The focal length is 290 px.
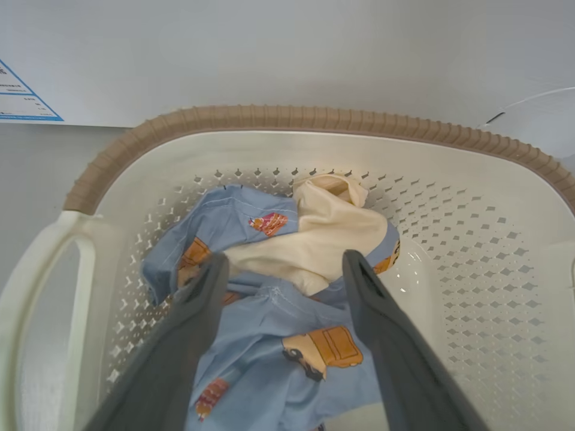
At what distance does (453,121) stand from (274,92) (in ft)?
0.543

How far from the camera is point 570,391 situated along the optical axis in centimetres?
16.3

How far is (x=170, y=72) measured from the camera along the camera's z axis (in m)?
0.182

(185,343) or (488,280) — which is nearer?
(185,343)

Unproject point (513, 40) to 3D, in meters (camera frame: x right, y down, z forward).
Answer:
(0.133, -0.103, 0.161)

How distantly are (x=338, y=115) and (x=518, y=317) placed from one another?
0.627 feet

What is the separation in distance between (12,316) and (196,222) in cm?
9.2

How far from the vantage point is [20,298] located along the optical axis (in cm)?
10.3

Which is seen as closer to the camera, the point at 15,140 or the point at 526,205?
the point at 526,205

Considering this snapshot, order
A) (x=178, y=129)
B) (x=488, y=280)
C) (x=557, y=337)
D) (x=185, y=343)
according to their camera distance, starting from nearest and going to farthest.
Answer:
(x=185, y=343) < (x=178, y=129) < (x=557, y=337) < (x=488, y=280)

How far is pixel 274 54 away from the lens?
6.72 inches

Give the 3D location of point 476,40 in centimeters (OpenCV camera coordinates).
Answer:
(11.0, -10.2, 16.2)

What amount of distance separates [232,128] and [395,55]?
0.114 meters

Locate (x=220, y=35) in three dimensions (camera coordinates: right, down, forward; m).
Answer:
(-0.036, -0.097, 0.155)

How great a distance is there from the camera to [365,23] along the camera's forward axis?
0.489 ft

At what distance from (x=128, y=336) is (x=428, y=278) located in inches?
9.68

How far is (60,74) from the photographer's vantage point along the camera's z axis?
0.178 meters

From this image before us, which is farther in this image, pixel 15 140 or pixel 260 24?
pixel 15 140

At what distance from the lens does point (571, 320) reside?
0.167 metres

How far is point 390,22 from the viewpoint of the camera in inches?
5.89

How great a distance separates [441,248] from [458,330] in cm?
7.0

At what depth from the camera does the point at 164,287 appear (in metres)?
0.182

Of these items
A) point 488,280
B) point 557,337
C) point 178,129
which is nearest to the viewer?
point 178,129
